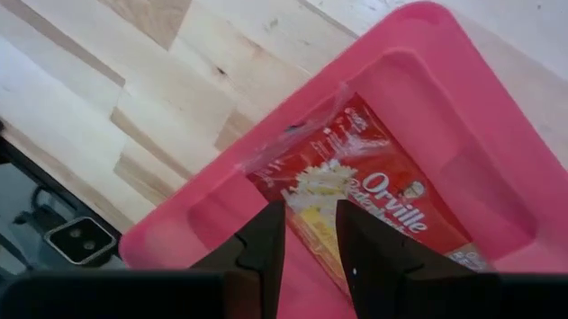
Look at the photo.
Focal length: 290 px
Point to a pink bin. (175,236)
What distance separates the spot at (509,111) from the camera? Roughly 193 millimetres.
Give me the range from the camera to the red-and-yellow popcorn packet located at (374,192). That's 203 millimetres.
